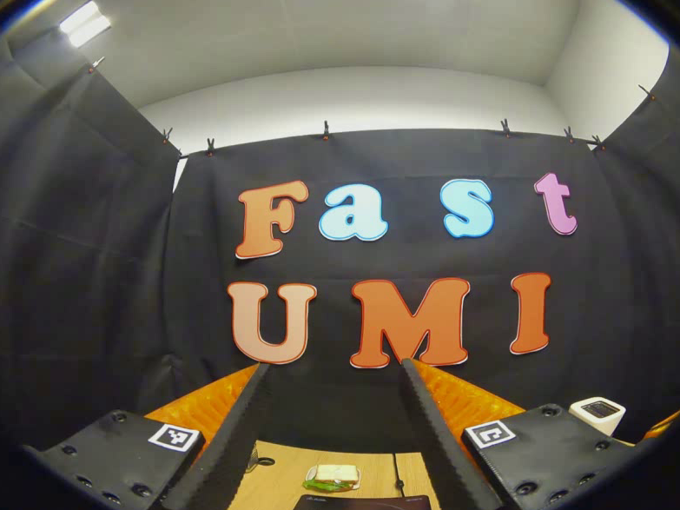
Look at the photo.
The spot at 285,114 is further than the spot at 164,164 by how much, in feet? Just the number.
2.8
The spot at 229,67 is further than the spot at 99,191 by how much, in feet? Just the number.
4.2
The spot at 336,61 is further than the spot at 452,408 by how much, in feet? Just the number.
6.0
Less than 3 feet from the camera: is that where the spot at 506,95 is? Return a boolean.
false
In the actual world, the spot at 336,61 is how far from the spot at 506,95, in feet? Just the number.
5.3
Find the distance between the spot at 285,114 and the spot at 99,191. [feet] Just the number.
5.4
